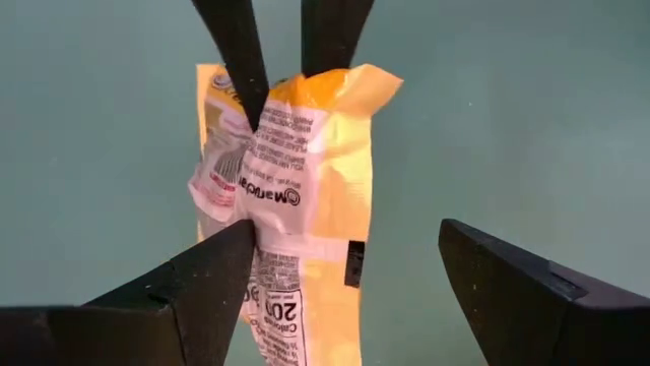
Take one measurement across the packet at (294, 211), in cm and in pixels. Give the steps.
True size ≈ 4.1 cm
Edges: (241, 204), (368, 222)
Size in the image = √((368 - 241)² + (222 - 204)²) = 128 px
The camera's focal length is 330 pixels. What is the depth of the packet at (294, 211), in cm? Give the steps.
Distance = focal length · true size / size in the image = 330 · 4.1 / 128 = 10.6 cm
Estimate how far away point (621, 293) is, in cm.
6.4
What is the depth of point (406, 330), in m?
0.196
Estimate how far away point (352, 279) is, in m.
0.100
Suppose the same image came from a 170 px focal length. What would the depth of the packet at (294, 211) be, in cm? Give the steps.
Distance = focal length · true size / size in the image = 170 · 4.1 / 128 = 5.4 cm
